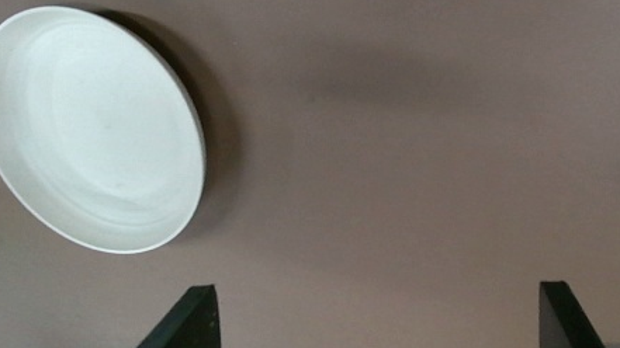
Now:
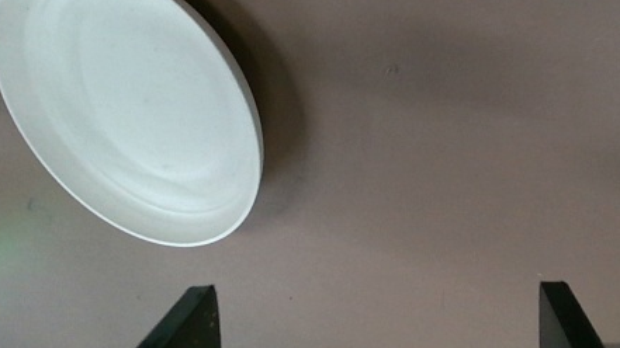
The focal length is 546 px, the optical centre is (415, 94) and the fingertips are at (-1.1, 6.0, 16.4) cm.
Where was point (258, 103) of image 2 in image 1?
[203, 126]
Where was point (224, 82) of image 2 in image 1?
[175, 109]
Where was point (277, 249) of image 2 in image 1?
[213, 255]
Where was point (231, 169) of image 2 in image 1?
[176, 184]
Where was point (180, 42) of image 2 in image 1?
[141, 77]
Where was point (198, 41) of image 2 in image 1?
[157, 75]
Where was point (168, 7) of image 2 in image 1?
[133, 49]
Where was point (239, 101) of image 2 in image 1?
[188, 125]
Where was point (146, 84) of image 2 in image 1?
[108, 113]
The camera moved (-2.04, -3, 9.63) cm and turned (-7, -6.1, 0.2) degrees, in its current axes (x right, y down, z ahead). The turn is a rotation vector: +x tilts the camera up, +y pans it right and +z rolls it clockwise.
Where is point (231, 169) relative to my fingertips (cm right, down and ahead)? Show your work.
In image 1: (176, 184)
Lens distortion: small
With the camera's turn undone = (176, 184) rotated by (7, 6.1, -0.2) degrees = (245, 115)
Parallax in y = 115 - 169 = -54 px
Pixels from centre = 115 - 94 = 21 px
Depth = (focal length · move down - pixels from centre · move ahead) / parallax = (546 · (-3) - 21 · 9.63) / (-54) = (-1638 - 202.23) / (-54) = -1840.23 / (-54) = 34.1 cm
Right of the camera = (x - centre x) · depth / focal length = (231 - 415) · 34.1 / 546 = -11.5 cm
Down from the camera = (y - centre y) · depth / focal length = (169 - 94) · 34.1 / 546 = 4.7 cm
From the fingertips = (right, down, depth) - fingertips = (-11.5, 4.7, 34.1) - (-1.1, 6.0, 16.4) = (-10.4, -1.3, 17.7) cm
Between the fingers? no
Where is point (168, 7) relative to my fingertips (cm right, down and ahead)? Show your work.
In image 1: (133, 49)
Lens distortion: small
With the camera's turn undone = (133, 49) rotated by (7, 6.1, -0.2) degrees = (199, -15)
Parallax in x = 199 - 168 = 31 px
Pixels from centre = 199 - 415 = -216 px
Depth = (focal length · move right - pixels from centre · move ahead) / parallax = (546 · (-2.04) - (-216) · 9.63) / 31 = (-1113.84 - (-2080.08)) / 31 = 966.24 / 31 = 31.2 cm
Right of the camera = (x - centre x) · depth / focal length = (168 - 415) · 31.2 / 546 = -14.1 cm
Down from the camera = (y - centre y) · depth / focal length = (7 - 94) · 31.2 / 546 = -5.0 cm
From the fingertips = (right, down, depth) - fingertips = (-14.1, -5.0, 31.2) - (-1.1, 6.0, 16.4) = (-13.0, -11.0, 14.8) cm
Between the fingers? no
